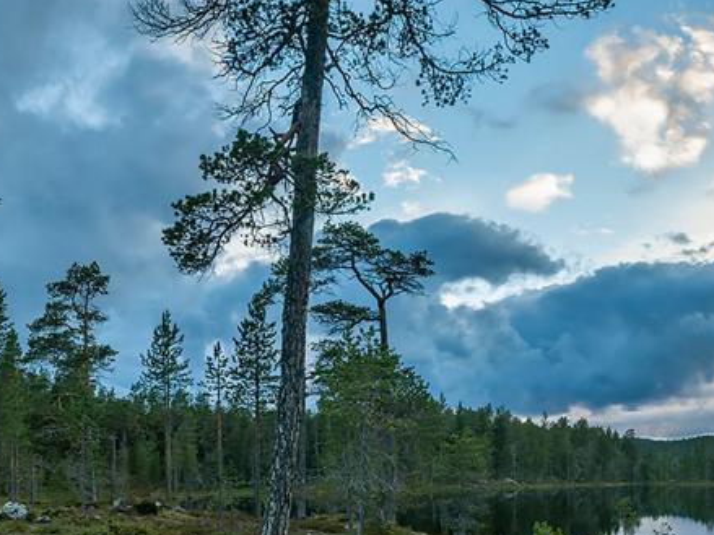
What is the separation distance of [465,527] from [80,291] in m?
28.0

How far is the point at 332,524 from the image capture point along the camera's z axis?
119 ft

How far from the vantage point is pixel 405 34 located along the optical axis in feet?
46.7

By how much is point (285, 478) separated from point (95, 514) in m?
25.7

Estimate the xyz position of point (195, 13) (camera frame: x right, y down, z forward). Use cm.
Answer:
(-342, -535, 1349)

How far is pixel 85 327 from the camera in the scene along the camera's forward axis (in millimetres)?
40513

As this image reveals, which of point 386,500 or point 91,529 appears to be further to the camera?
point 386,500

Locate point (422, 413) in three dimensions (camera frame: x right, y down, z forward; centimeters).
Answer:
(417, 957, 4185)

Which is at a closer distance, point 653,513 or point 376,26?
point 376,26

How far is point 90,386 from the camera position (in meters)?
40.2

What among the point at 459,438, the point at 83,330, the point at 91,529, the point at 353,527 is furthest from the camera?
the point at 83,330

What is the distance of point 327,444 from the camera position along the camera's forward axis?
3032 cm

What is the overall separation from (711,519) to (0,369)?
71641mm

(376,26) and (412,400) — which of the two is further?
(412,400)

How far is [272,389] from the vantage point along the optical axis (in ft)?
147

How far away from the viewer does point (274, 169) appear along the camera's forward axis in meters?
12.7

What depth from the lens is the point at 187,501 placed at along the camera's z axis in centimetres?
6624

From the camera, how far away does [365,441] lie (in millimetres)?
23890

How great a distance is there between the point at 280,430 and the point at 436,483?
23.4 meters

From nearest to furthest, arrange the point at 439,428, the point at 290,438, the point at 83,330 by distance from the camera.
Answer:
1. the point at 290,438
2. the point at 83,330
3. the point at 439,428

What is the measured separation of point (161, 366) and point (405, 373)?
24.8 metres

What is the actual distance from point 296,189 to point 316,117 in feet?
5.82

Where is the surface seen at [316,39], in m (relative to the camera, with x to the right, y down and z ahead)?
(-0.89, -4.84, 13.72)
